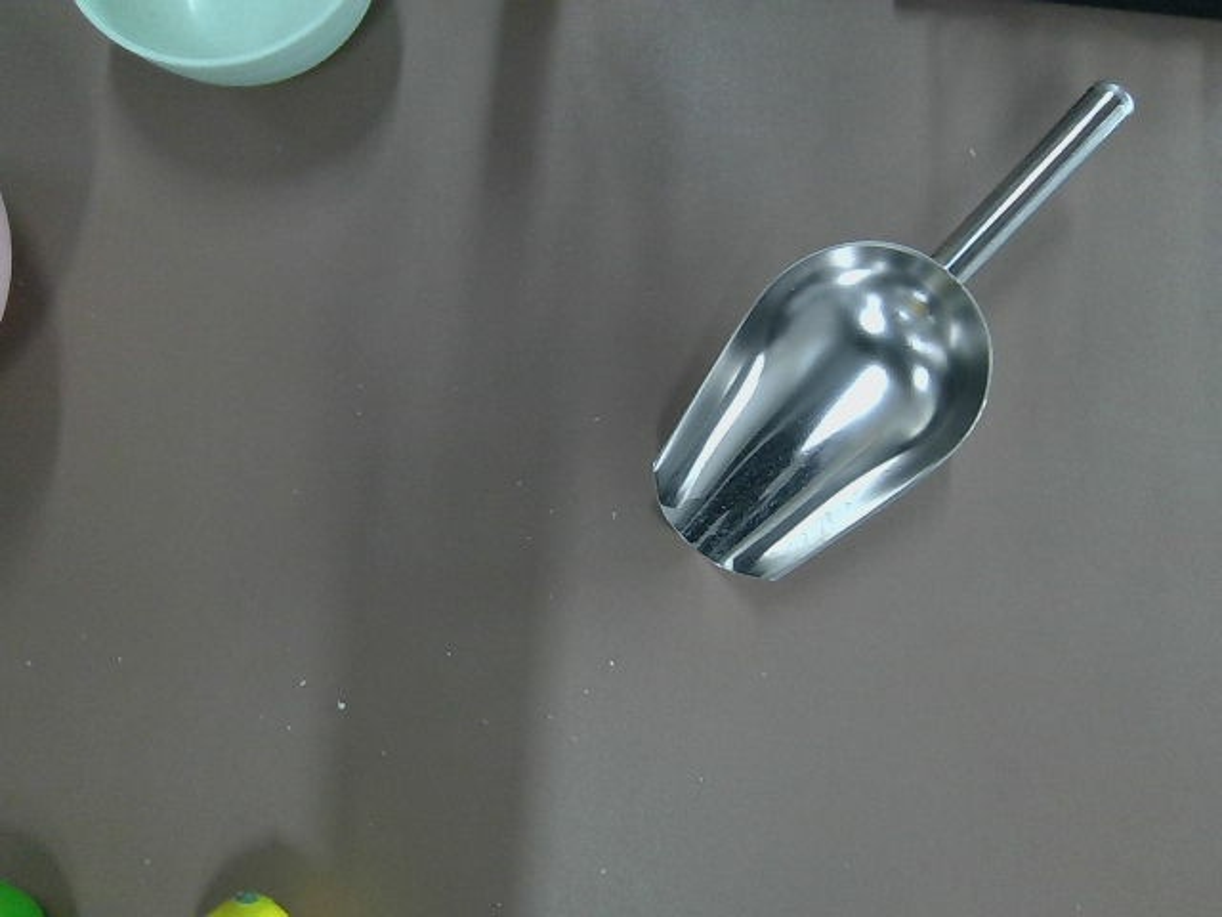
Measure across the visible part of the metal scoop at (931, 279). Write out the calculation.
Physical size ≈ 22.3 cm
Opposite edges: (709, 558), (1064, 115)
Apparent size = √((1064 − 709)² + (558 − 115)²) = 568 px
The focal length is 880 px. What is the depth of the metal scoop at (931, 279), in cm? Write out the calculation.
Distance from the camera = focal length × physical size / apparent size = 880 × 22.3 / 568 = 34.5 cm
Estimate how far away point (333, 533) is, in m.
0.388
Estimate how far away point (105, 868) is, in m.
0.381
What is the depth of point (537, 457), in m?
0.387
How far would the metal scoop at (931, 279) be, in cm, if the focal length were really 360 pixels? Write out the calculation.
Distance from the camera = focal length × physical size / apparent size = 360 × 22.3 / 568 = 14.1 cm
